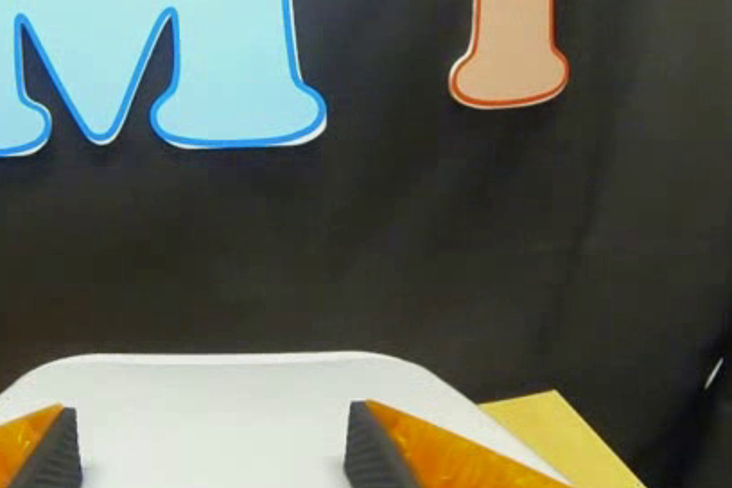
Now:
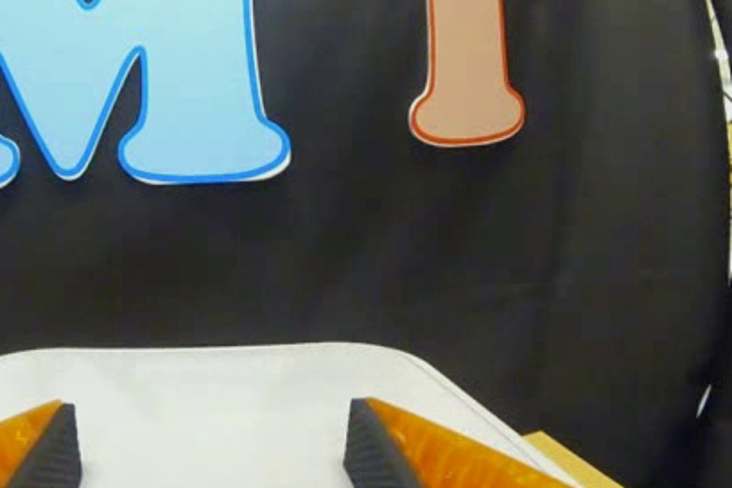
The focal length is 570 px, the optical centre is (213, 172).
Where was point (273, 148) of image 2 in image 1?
[309, 112]
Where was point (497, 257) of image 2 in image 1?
[528, 221]
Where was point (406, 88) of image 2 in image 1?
[447, 50]
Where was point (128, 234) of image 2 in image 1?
[160, 198]
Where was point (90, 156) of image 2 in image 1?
[122, 121]
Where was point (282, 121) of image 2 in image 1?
[319, 84]
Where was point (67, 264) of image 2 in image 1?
[102, 227]
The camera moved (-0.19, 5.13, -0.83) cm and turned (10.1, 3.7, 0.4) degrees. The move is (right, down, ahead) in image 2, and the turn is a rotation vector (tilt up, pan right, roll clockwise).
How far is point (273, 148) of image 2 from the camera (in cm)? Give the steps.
Same point in image 1: (309, 112)
Lens distortion: too large to triangulate
Depth by eye ≈ 48.2 cm
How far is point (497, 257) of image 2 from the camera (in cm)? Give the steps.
Same point in image 1: (528, 221)
Lens distortion: too large to triangulate
Depth by eye ≈ 56.0 cm
